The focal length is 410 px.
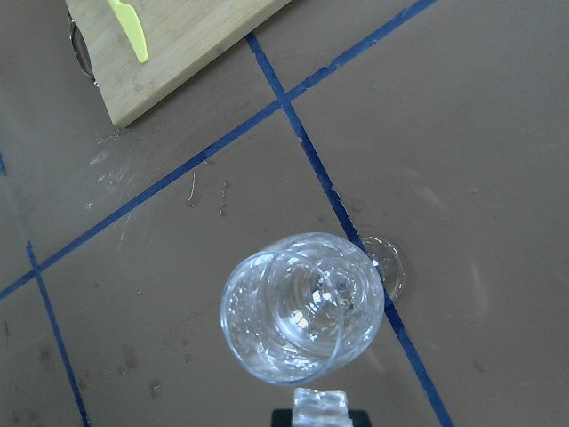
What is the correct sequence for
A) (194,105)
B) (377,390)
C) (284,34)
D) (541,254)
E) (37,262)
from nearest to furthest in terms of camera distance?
1. (541,254)
2. (377,390)
3. (284,34)
4. (194,105)
5. (37,262)

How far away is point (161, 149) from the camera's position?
0.468 m

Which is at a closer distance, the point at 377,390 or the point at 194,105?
the point at 377,390

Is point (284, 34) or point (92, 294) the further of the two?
point (92, 294)

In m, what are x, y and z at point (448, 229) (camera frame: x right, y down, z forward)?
(0.137, 0.014, 0.347)

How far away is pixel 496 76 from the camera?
0.336 meters

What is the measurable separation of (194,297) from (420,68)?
31.9 centimetres

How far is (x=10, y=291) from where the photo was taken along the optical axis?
56.4 cm

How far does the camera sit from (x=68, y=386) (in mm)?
514

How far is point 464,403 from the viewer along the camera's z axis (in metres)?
0.337

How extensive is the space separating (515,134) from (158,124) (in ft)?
1.184

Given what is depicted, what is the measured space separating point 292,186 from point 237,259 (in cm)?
9.5

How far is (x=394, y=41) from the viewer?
14.52 inches

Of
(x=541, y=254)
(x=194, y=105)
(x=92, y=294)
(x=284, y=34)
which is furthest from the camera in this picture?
(x=92, y=294)

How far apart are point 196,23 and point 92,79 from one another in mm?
161

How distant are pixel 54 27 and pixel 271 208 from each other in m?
0.401

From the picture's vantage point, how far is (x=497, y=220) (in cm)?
33.3

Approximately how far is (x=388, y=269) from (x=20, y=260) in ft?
1.612

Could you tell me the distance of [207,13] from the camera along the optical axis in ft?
1.410

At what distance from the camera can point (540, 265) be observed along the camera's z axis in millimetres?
320

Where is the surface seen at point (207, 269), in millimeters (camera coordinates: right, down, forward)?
(-84, 61, 440)

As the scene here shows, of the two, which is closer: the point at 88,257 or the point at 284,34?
the point at 284,34

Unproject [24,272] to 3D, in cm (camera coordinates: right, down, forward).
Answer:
(-35.2, 8.2, 55.3)
